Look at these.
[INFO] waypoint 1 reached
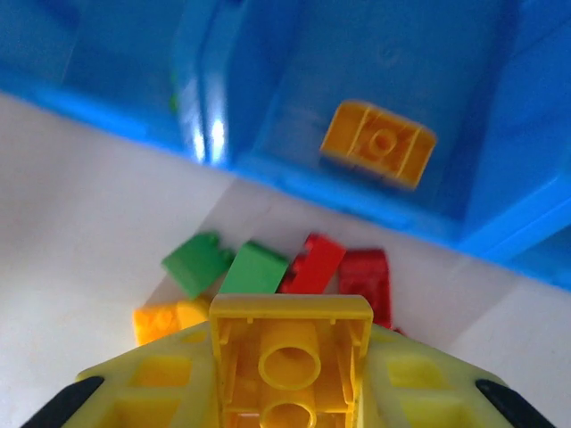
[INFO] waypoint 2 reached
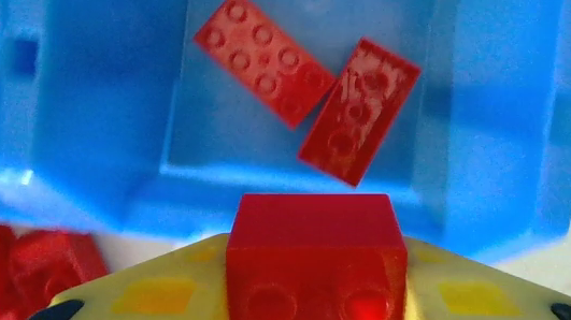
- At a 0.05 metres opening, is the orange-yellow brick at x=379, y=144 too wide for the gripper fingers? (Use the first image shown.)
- no
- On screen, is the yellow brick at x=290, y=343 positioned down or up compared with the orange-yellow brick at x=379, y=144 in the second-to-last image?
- down
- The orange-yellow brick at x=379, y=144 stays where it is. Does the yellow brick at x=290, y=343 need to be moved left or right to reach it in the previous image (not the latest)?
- right
